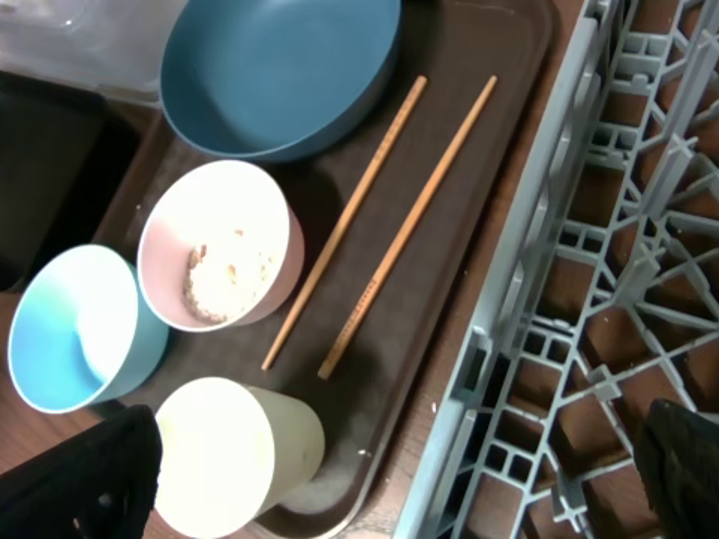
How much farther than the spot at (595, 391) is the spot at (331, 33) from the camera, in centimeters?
~15.1 centimetres.
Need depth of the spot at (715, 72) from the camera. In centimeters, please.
~27.0 centimetres.
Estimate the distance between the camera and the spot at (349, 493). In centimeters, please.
~29.6 centimetres.
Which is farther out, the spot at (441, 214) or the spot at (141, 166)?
The spot at (141, 166).
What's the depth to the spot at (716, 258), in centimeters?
~25.0 centimetres.
